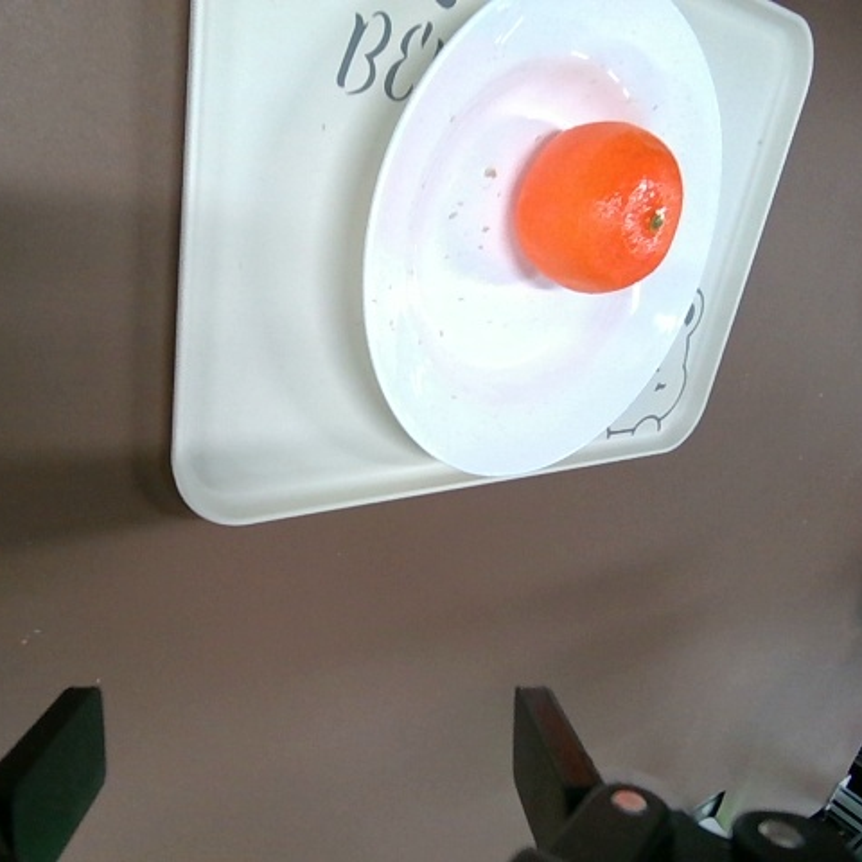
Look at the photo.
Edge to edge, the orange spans 7.1 cm.
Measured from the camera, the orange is 29.7 cm away.
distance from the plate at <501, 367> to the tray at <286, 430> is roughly 12.6 cm
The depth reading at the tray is 32.3 cm.
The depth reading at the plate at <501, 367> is 37.3 cm.
